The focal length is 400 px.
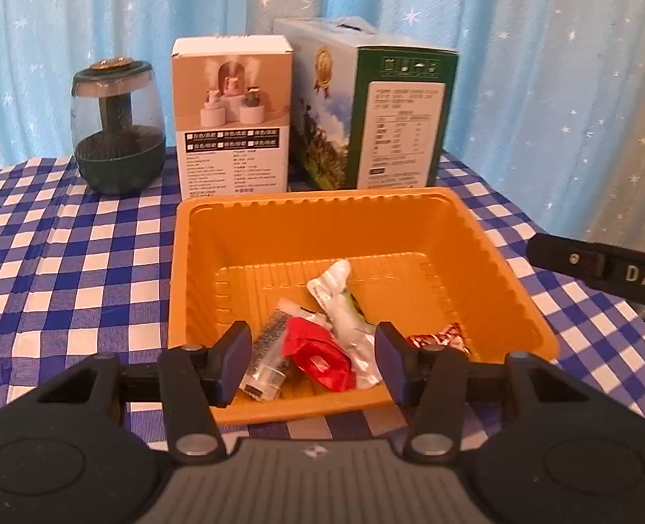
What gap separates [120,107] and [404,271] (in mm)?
385

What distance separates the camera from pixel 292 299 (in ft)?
1.170

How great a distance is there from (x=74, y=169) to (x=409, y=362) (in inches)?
23.28

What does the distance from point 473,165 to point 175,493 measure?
88.1 cm

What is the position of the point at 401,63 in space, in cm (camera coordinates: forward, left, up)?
(35.3, -7.9, 19.4)

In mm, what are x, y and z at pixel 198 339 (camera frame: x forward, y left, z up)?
(263, 84, -54)

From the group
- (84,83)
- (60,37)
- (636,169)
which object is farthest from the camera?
(636,169)

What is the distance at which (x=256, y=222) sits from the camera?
1.178ft

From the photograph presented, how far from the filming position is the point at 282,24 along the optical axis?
484 millimetres

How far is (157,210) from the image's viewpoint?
44.9 centimetres

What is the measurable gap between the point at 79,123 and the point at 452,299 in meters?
0.470

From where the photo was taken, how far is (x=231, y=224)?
35.5cm

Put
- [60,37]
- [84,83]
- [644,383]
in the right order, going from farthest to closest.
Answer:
1. [60,37]
2. [84,83]
3. [644,383]

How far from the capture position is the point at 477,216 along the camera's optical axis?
0.498 m

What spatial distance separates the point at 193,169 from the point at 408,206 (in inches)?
9.83

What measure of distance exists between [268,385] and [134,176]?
328 millimetres

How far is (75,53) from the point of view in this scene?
1.896 feet

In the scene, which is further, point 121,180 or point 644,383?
point 121,180

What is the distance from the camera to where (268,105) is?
41.9 cm

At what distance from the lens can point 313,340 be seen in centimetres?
27.0

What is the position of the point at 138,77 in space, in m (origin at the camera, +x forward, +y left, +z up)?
(0.404, 0.219, 0.216)

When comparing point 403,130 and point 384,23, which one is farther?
point 384,23

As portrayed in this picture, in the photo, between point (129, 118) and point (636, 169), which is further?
point (636, 169)
